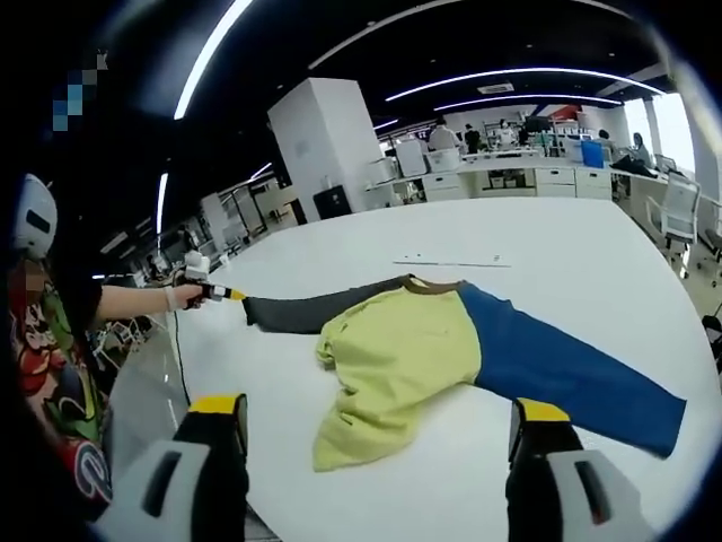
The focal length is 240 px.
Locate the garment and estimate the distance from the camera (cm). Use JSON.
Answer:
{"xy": [451, 344], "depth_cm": 29.7}

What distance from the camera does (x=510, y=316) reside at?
312 millimetres

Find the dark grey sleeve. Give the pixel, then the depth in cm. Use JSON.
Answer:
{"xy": [322, 311], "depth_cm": 50.5}

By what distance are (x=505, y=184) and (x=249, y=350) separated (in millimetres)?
4817

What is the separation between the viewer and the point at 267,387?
34.8 cm

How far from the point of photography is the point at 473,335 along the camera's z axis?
306 millimetres

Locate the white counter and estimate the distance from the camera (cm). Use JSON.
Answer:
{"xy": [564, 248], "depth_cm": 40.8}

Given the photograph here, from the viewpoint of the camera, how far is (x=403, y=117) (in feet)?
15.89

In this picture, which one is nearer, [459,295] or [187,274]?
[459,295]

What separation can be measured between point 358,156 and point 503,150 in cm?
328.7

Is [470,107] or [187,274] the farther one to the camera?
[470,107]

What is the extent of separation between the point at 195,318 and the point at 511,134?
241.98 inches

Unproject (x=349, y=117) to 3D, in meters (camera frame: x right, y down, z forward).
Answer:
(-0.341, -2.280, 2.572)

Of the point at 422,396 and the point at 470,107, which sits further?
the point at 470,107

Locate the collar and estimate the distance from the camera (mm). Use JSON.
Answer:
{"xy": [429, 287], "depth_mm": 440}

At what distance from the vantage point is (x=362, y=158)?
2825mm

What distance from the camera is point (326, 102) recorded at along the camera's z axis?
226.7 cm

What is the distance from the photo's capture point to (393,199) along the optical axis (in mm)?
2973

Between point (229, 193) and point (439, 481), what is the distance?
6605 millimetres

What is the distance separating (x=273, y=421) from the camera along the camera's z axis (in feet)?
0.93

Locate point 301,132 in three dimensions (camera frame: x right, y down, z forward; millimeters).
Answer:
(-963, -2059, 2543)
